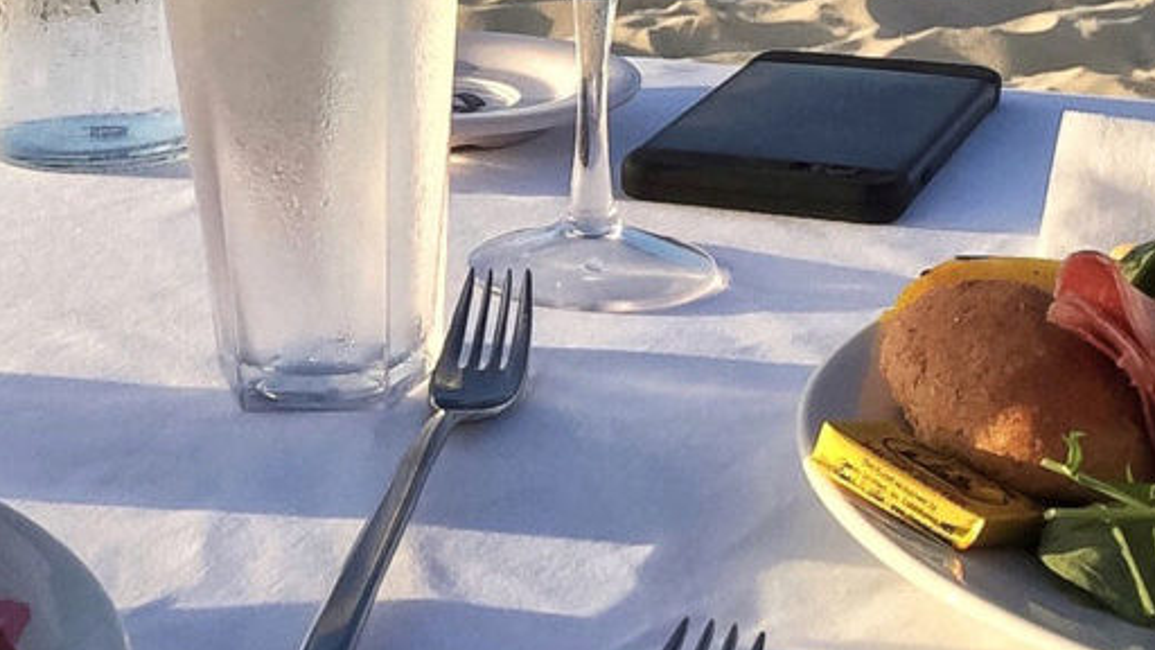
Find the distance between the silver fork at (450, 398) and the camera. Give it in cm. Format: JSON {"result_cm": 84.1}
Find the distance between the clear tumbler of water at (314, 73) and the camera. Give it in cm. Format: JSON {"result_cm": 84.3}
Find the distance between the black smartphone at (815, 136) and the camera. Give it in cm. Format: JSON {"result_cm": 102.5}
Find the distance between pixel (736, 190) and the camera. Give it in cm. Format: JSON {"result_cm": 99.7}
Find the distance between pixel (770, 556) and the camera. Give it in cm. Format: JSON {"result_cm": 77.8}
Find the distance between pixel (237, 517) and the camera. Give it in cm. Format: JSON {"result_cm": 80.2}
